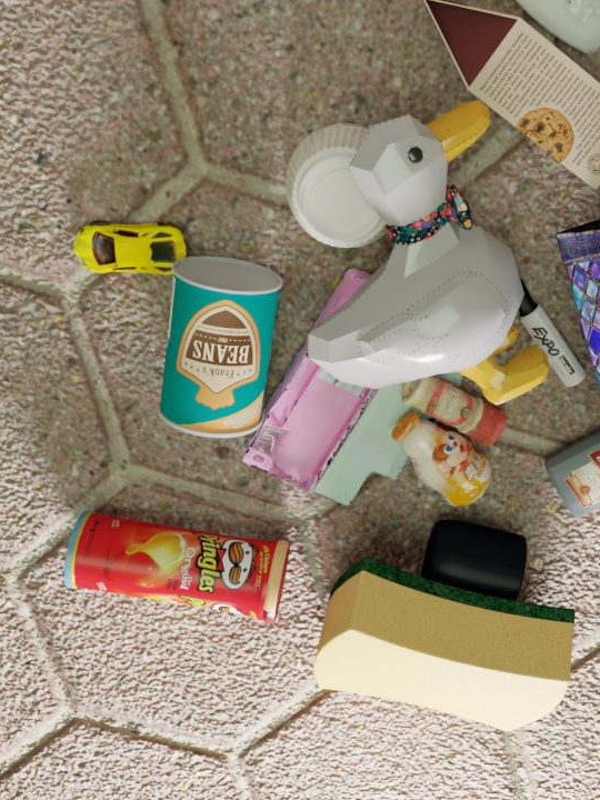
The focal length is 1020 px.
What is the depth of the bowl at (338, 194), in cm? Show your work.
Edges: (338, 123), (338, 248)
Real span parallel to the image plane ≈ 11.3 cm
Span in pixels = 248 − 123 = 125 px
Depth = focal length × real span / span in pixels = 1020 × 11.3 / 125 = 92.2 cm
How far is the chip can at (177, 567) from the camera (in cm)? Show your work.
Edges: (68, 544), (284, 581)
Real span parallel to the image plane ≈ 22.7 cm
Span in pixels = √((284 − 68)² + (581 − 544)²) = 219 px
Depth = focal length × real span / span in pixels = 1020 × 22.7 / 219 = 105.7 cm
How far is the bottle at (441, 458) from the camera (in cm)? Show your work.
Edges: (394, 425), (485, 491)
Real span parallel to the image plane ≈ 11.3 cm
Span in pixels = √((485 − 394)² + (491 − 425)²) = 112 px
Depth = focal length × real span / span in pixels = 1020 × 11.3 / 112 = 102.9 cm
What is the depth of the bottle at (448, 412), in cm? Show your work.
Edges: (403, 384), (501, 435)
Real span parallel to the image plane ≈ 11.0 cm
Span in pixels = √((501 − 403)² + (435 − 384)²) = 110 px
Depth = focal length × real span / span in pixels = 1020 × 11.0 / 110 = 102.0 cm
